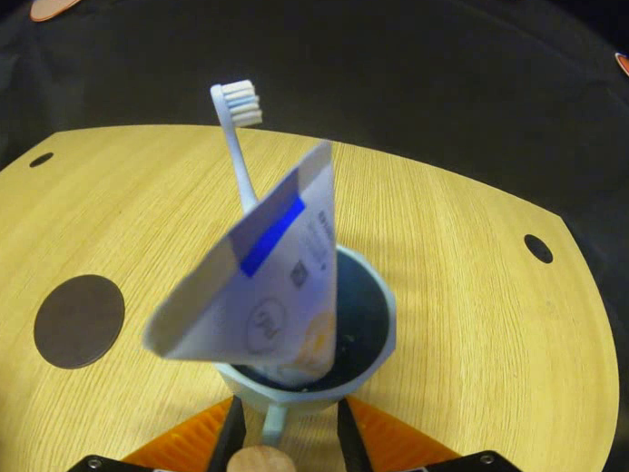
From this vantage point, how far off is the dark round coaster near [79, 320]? 6.2 in
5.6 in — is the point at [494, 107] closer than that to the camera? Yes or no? no
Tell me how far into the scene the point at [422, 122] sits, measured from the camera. 13.9 in
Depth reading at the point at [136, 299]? 7.2 in
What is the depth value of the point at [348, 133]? 16.0 in
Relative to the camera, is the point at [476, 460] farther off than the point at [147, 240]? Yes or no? no
